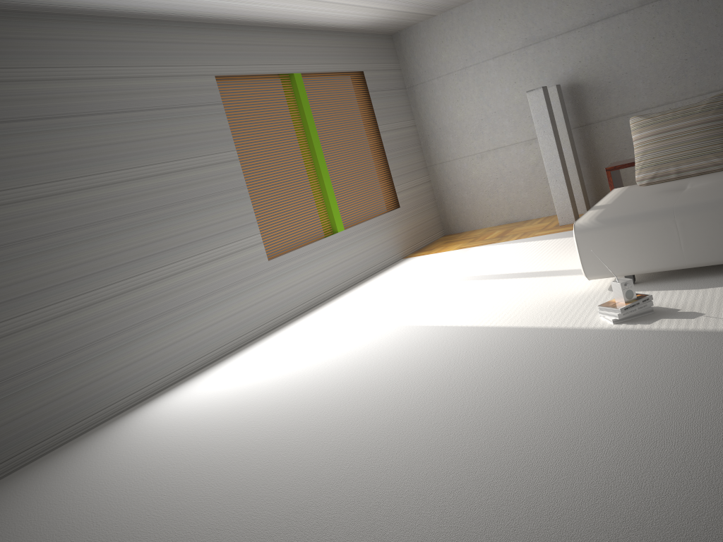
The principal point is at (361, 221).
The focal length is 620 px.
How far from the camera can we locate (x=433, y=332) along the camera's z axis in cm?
465

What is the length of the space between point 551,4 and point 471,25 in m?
1.11

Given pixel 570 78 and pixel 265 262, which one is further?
pixel 570 78

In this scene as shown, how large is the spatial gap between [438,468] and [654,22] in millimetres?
6737

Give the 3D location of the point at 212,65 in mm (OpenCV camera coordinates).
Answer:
(-1487, -1545, 6214)

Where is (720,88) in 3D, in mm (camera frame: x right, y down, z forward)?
(4180, -1543, 7266)

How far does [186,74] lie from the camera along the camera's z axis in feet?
19.4

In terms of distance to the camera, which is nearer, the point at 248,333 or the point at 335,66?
the point at 248,333

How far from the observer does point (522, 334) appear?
4057mm

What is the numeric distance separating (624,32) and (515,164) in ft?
7.12

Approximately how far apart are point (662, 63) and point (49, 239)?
6.92 metres

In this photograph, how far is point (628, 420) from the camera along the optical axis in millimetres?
2611

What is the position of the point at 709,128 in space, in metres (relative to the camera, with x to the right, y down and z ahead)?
(2.88, -0.76, 5.15)

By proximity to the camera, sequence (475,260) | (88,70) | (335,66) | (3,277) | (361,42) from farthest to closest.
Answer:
1. (361,42)
2. (335,66)
3. (475,260)
4. (88,70)
5. (3,277)

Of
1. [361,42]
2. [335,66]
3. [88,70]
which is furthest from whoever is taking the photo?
[361,42]

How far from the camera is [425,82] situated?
923 centimetres

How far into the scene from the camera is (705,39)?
7.24 metres

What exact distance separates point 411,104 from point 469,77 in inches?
39.6

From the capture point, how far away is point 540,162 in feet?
28.1

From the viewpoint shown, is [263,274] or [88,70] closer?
[88,70]

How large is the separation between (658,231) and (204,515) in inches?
130

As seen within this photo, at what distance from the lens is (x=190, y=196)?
5705 millimetres

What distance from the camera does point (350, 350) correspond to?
4.78 metres
